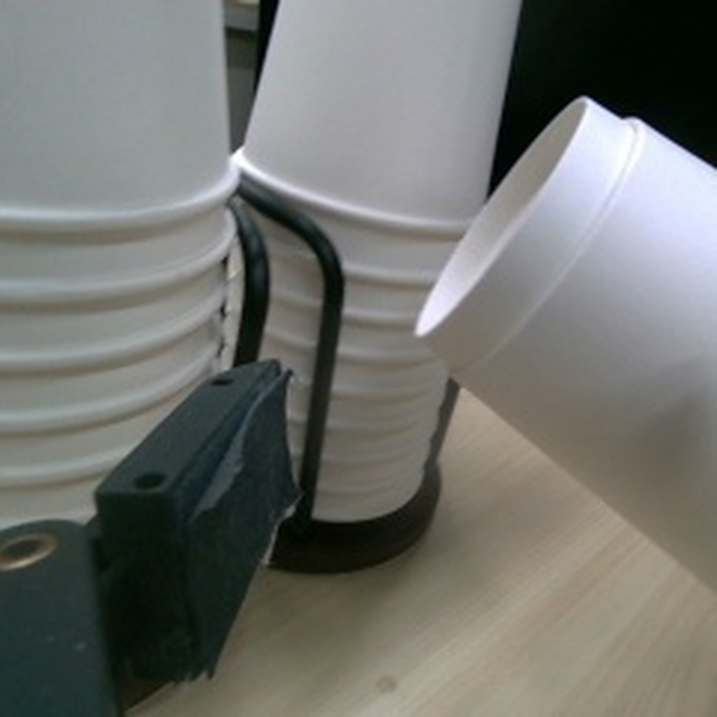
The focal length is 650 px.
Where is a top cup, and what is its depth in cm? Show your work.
Position in the image: (374, 118)
Opposite edges: (264, 74), (496, 116)
Size in pixels = √((496 - 264)² + (116 - 74)²) = 236 px
Physical size ≈ 7.1 cm
Distance = focal length · physical size / size in pixels = 650 · 7.1 / 236 = 19.6 cm
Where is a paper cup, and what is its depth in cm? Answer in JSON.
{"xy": [631, 279], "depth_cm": 11.7}
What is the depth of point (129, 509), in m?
0.065
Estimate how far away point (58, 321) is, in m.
0.125
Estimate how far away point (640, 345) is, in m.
0.120
